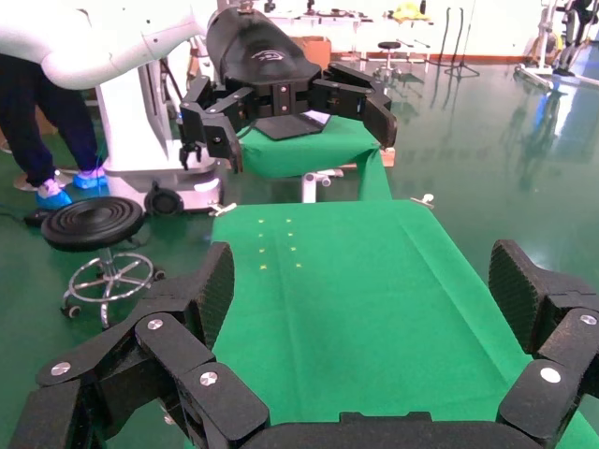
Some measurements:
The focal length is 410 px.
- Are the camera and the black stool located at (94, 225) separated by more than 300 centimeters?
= no
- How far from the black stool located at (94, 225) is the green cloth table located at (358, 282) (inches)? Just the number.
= 37.2
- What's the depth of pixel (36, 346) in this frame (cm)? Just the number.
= 142.6
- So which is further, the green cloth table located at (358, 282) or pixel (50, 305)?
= pixel (50, 305)
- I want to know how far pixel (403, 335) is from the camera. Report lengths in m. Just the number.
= 0.683
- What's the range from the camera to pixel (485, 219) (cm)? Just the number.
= 201.5
